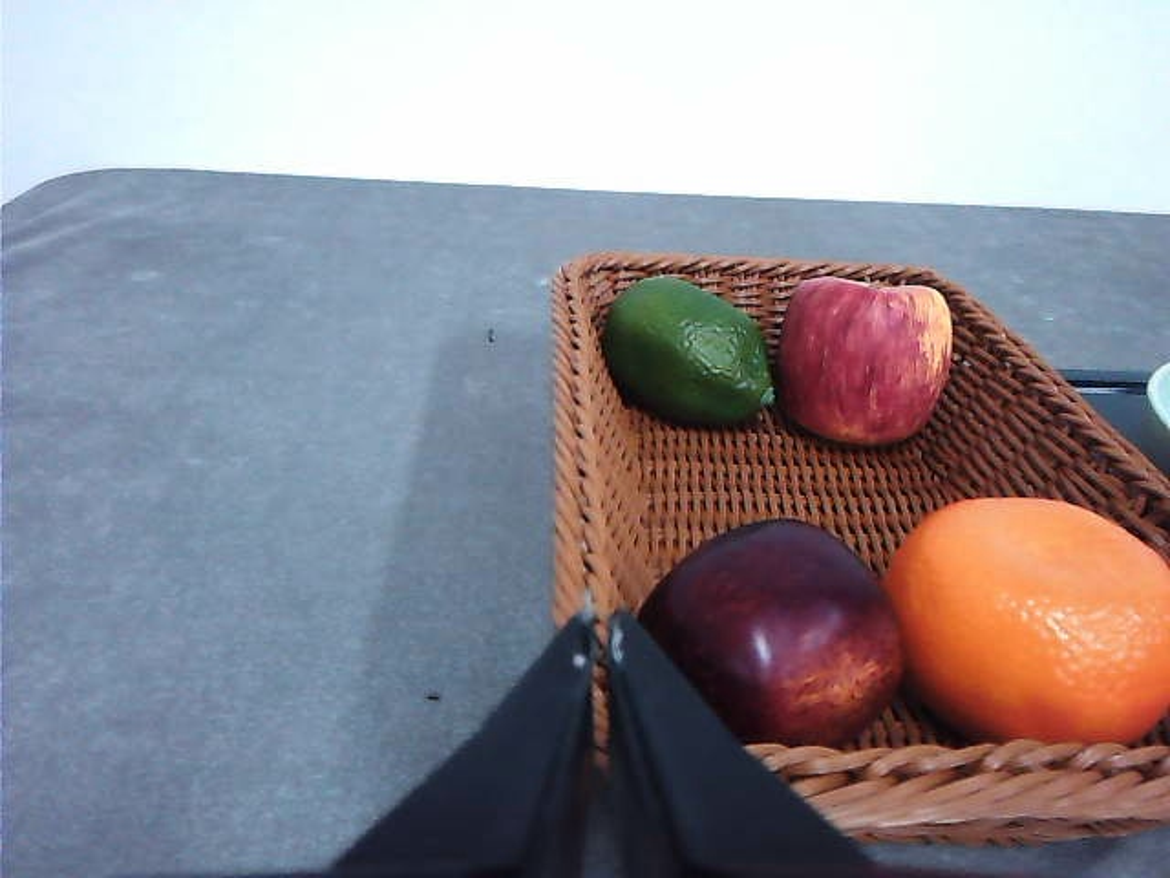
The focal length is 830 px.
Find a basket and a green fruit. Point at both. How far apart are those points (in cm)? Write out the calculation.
Basket: at (648, 485), depth: about 33.6 cm
Green fruit: at (684, 352), depth: about 34.8 cm
Offset in the image plane: about 5.8 cm
Depth offset = 34.8 - 33.6 = 1.2 cm
Distance = sqrt(offset in the image plane^2 + depth offset^2) = sqrt(5.8^2 + 1.2^2) = 5.9 cm
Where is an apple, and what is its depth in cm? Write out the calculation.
Pixel: (863, 357)
Edge pixels: (777, 354), (948, 370)
Apparent span = sqrt((948 - 777)^2 + (370 - 354)^2) = 172 px
Physical span: about 6.8 cm
Depth = focal length * physical span / apparent span = 830 * 6.8 / 172 = 32.8 cm
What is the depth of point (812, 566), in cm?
21.0
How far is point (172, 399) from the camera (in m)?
0.39
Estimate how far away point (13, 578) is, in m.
0.28
